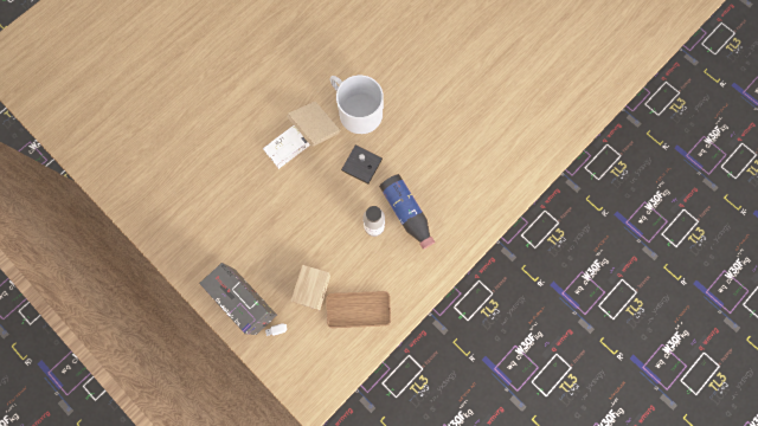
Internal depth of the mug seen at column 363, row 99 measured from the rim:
0.08 meters
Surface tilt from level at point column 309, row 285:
0 degrees
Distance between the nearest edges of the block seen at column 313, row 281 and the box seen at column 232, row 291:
0.04 meters
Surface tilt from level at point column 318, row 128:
27 degrees
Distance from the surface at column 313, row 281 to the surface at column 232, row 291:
0.16 meters
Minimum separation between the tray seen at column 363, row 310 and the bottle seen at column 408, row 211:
0.11 meters
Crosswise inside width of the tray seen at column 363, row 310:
0.06 meters
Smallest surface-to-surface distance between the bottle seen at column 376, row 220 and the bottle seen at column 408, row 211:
0.03 meters
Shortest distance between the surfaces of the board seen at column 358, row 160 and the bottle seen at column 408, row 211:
0.03 meters
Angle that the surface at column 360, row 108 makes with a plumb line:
90 degrees
